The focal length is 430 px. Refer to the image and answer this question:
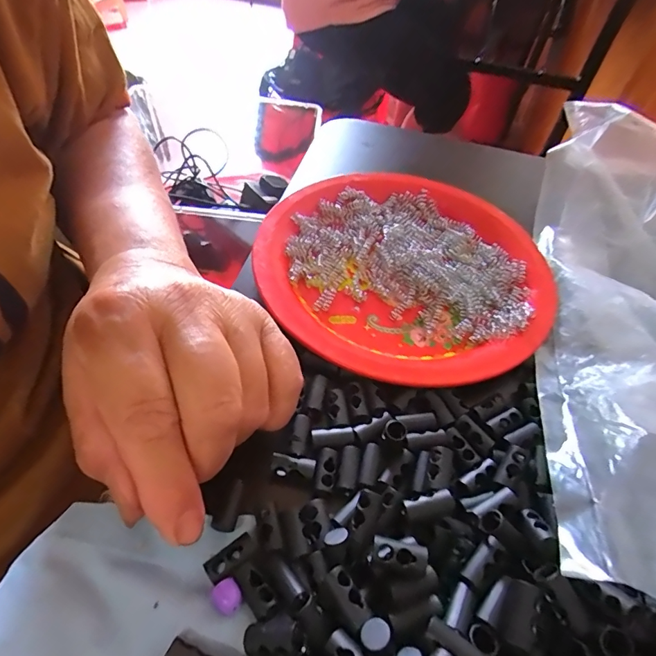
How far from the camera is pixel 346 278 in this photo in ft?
0.809

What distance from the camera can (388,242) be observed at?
26.0 centimetres

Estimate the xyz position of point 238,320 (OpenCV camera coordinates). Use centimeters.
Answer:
(-3.3, -0.3, 15.9)

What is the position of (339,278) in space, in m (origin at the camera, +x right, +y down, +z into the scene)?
(0.006, -0.028, 0.246)

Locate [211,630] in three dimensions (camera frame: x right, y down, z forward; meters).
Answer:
(-0.037, 0.097, 0.131)

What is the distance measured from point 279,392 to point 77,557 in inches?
3.54

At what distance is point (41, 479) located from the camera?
0.687ft

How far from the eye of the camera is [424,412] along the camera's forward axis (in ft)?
0.614

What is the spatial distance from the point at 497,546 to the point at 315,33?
1.519 meters

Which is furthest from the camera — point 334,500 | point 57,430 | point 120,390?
point 57,430

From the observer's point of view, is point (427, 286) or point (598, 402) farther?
point (427, 286)

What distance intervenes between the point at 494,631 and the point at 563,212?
271mm

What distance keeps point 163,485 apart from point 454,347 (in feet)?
0.507

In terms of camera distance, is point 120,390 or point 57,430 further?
point 57,430

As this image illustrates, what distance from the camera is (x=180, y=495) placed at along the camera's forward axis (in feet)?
0.427

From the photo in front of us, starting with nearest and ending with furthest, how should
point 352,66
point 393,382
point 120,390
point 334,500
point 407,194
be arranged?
point 120,390 → point 334,500 → point 393,382 → point 407,194 → point 352,66

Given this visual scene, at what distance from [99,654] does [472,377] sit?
0.566ft

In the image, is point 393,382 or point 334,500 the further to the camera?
point 393,382

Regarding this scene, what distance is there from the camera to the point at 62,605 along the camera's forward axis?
13.5cm

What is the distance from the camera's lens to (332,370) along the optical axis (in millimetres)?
201

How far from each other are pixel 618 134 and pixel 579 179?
0.126 feet

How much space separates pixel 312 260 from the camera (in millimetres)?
250

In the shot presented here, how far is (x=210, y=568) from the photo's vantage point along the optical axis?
0.143 meters
